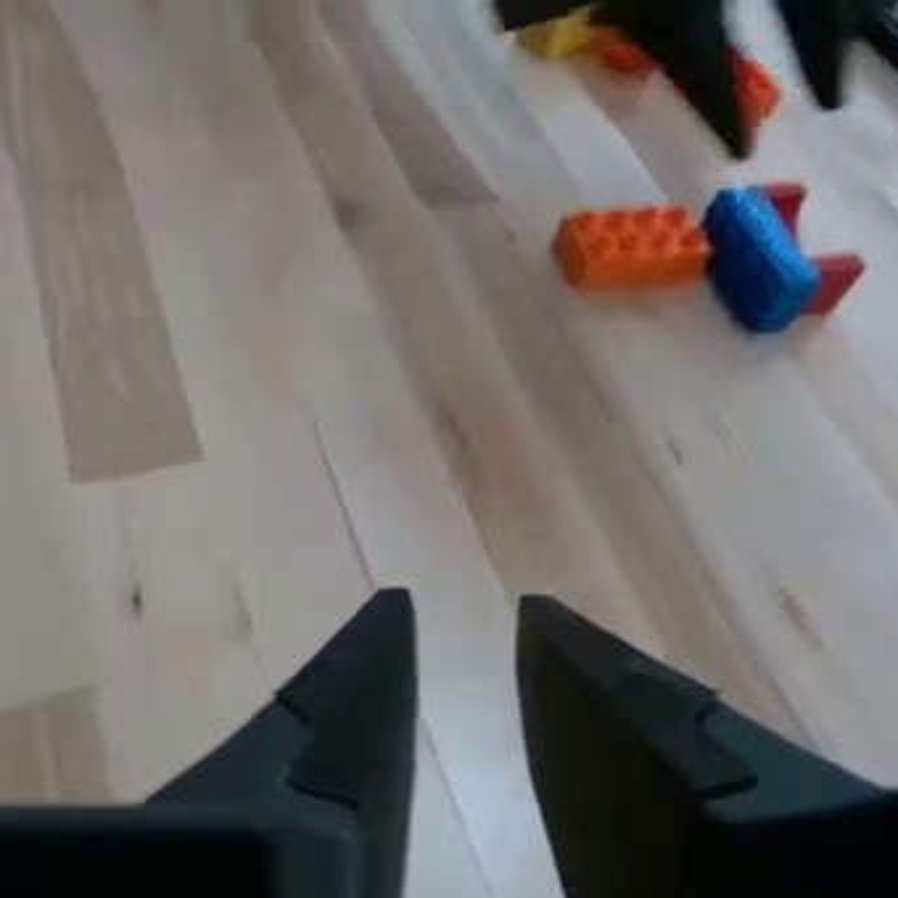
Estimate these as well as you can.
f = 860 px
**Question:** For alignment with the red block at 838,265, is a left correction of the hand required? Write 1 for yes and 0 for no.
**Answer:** 0

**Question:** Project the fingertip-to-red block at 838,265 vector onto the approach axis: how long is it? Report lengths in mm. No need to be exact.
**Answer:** 300

